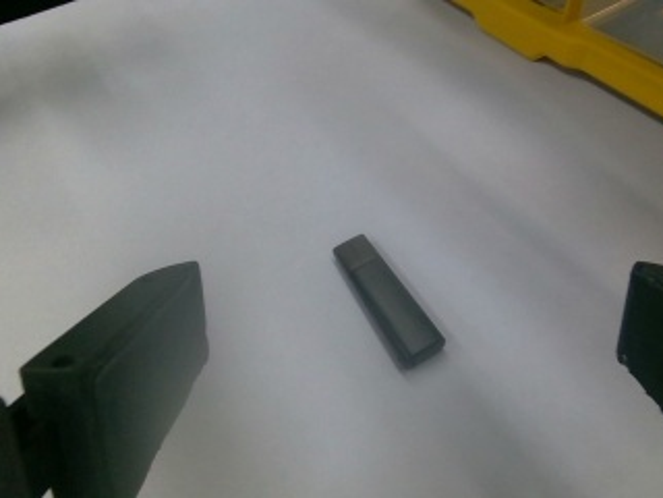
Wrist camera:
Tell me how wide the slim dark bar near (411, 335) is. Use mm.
around 17 mm

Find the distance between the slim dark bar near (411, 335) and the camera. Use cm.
around 16.7 cm

